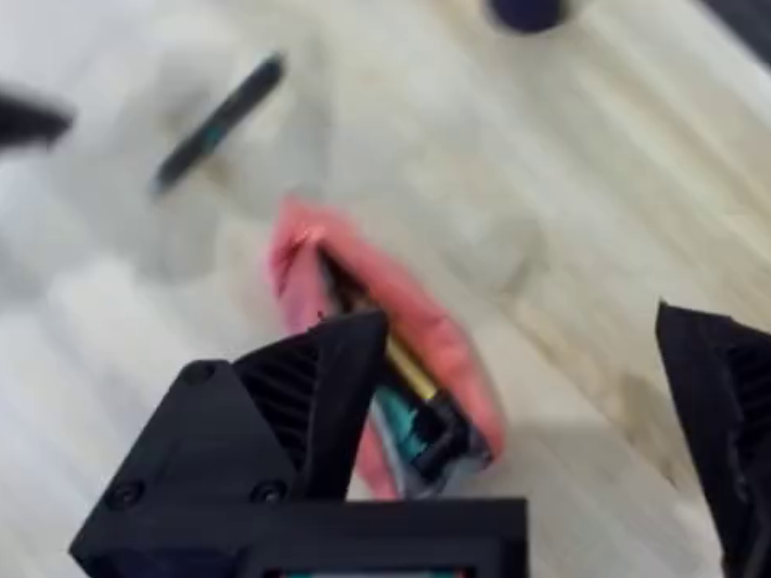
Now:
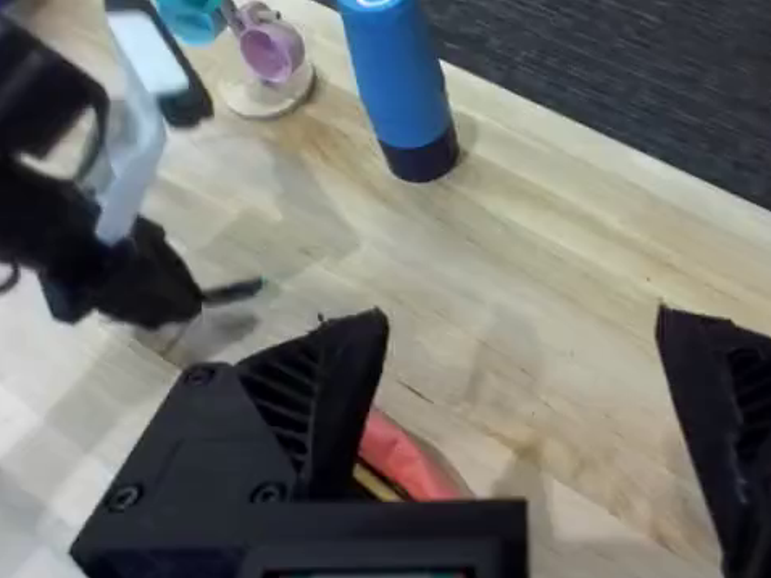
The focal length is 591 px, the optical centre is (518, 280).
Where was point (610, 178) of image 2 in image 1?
[723, 88]
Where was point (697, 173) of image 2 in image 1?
hidden
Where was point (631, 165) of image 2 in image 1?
[750, 80]
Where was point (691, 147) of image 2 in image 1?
hidden
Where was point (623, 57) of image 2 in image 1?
out of view
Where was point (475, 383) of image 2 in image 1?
[525, 271]
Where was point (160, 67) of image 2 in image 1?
out of view
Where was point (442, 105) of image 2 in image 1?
out of view
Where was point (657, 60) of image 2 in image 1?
out of view
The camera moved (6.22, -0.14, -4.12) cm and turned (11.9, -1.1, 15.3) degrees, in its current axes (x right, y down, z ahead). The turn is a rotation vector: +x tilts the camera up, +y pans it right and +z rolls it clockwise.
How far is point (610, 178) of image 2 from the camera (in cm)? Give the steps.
Same point in image 1: (723, 88)
Lens distortion: small
With the camera's turn undone = (723, 88) rotated by (-11.9, 1.1, -15.3) degrees = (685, 169)
Parallax in x = 685 - 610 = 75 px
Pixels from centre = 685 - 518 = 167 px
Depth = (focal length * move right - pixels from centre * move ahead) / parallax = (591 * 6.22 - 167 * (-4.12)) / 75 = (3676.02 - (-688.04)) / 75 = 4364.06 / 75 = 58.2 cm
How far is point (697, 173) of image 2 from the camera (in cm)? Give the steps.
Same point in image 1: hidden, so can't triangulate
Depth by eye ≈ 160.0 cm
